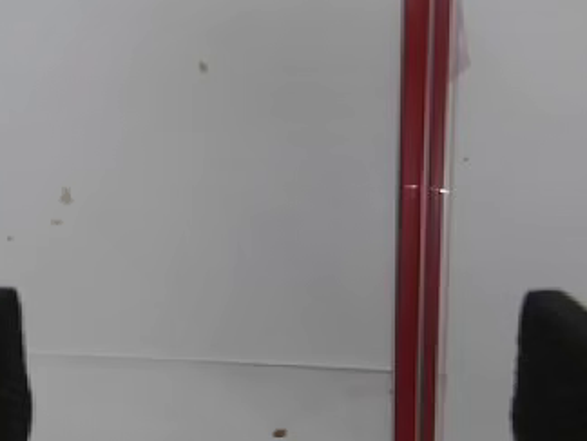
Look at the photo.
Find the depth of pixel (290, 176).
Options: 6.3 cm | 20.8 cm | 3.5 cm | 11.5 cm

20.8 cm

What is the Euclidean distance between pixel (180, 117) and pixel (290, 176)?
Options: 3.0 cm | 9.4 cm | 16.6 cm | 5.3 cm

3.0 cm

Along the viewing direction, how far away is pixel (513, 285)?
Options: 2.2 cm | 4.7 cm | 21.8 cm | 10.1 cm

21.8 cm

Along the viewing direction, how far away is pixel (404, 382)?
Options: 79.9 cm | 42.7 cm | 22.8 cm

22.8 cm

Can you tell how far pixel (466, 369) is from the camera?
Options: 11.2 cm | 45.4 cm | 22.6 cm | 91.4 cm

22.6 cm

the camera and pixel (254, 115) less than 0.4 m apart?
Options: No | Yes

Yes

